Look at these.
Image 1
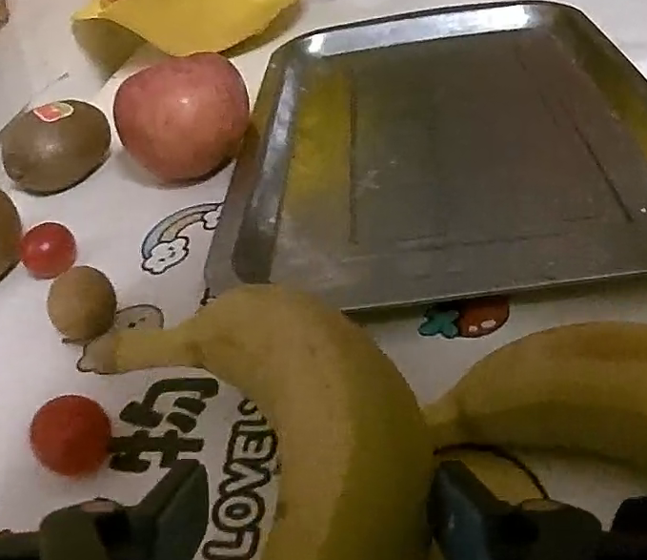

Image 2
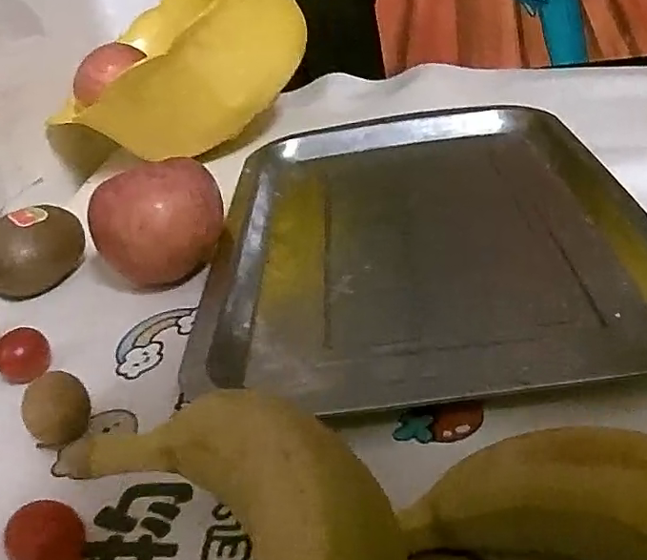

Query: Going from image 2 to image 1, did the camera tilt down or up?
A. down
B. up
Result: A
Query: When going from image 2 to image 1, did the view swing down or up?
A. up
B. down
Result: B
